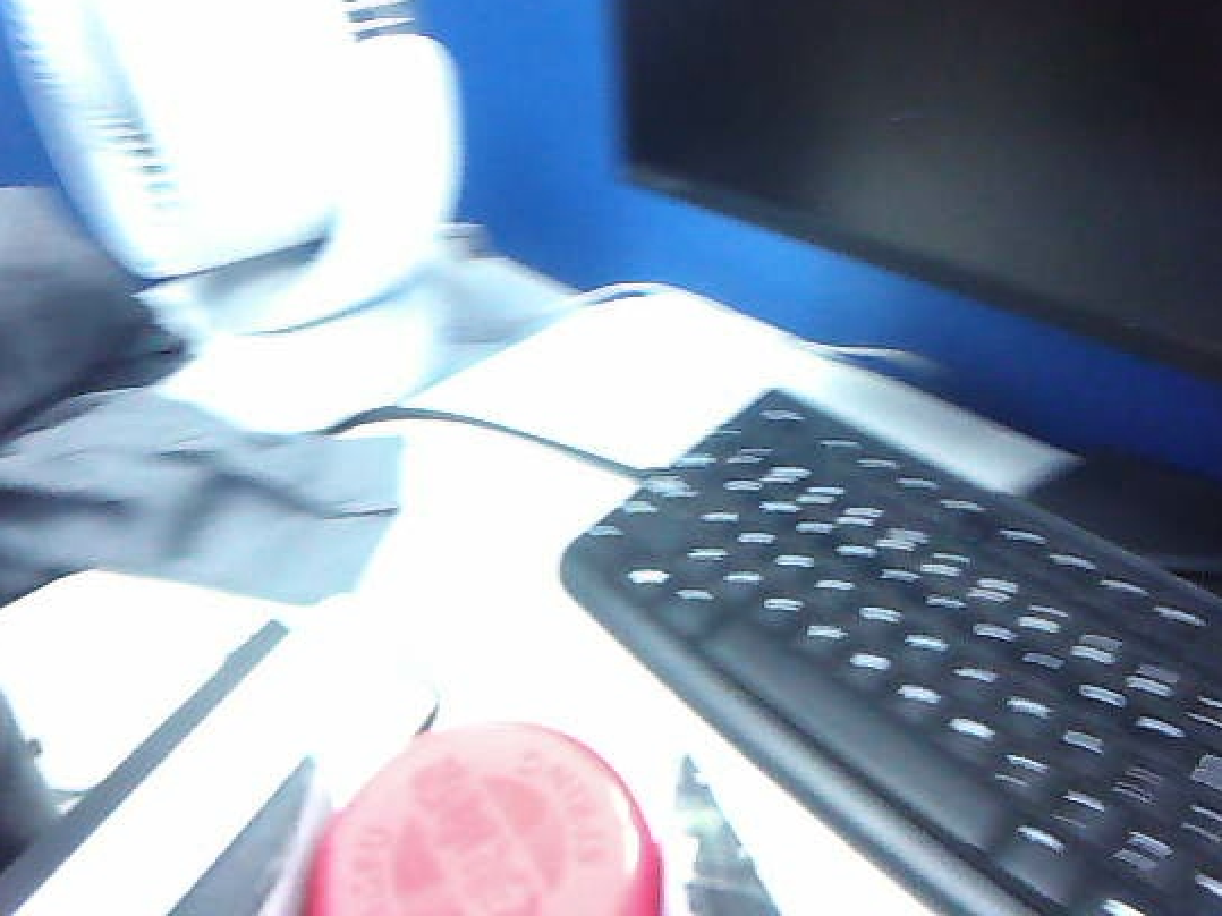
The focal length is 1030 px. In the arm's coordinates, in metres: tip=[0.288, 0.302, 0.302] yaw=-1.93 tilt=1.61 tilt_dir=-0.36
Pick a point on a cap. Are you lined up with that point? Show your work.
Cap: pixel (481, 812)
Spot straight below the gripper: (494, 769)
Error right in the image ≈ 0.000 m
Error up in the image ≈ -0.009 m
Image right, in the arm's axes = (cos(yaw), sin(yaw)) = (cos(-1.93), sin(-1.93)) = (-0.352, -0.936)
Image up, in the arm's axes = (-sin(yaw), cos(yaw)) = (0.936, -0.352)
Move = error right × image right + error up × image up = 0.000 × (-0.352, -0.936) + (-0.009) × (0.936, -0.352) = (-0.008, 0.003) m
New position = tip + move = (0.288, 0.302) + (-0.008, 0.003) = (0.280, 0.305) m
Distance to move = √((-0.008)² + 0.003²) = 0.009 m
Lined up (within 0.02 m)? 0.009 < 0.02, so yes
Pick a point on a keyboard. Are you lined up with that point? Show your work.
Keyboard: pixel (987, 645)
Spot straight below the gripper: (494, 769)
Error right in the image ≈ 0.134 m
Error up in the image ≈ 0.205 m
Image right, in the arm's axes = (cos(yaw), sin(yaw)) = (cos(-1.93), sin(-1.93)) = (-0.352, -0.936)
Image up, in the arm's axes = (-sin(yaw), cos(yaw)) = (0.936, -0.352)
Move = error right × image right + error up × image up = 0.134 × (-0.352, -0.936) + 0.205 × (0.936, -0.352) = (0.145, -0.198) m
New position = tip + move = (0.288, 0.302) + (0.145, -0.198) = (0.433, 0.104) m
Distance to move = √(0.145² + (-0.198)²) = 0.245 m
Lined up (within 0.02 m)? 0.245 ≥ 0.02, so no
